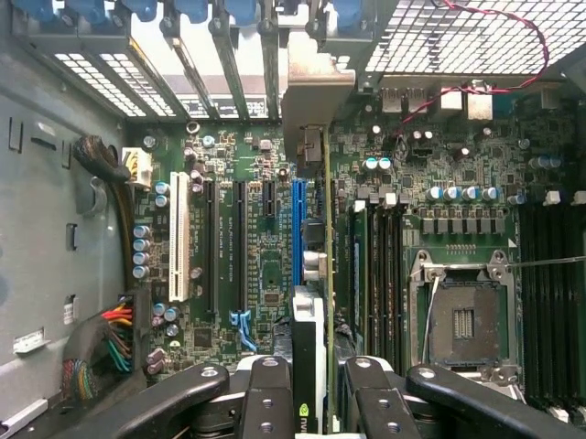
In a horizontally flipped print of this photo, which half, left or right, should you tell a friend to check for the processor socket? left
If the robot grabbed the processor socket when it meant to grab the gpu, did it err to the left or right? right
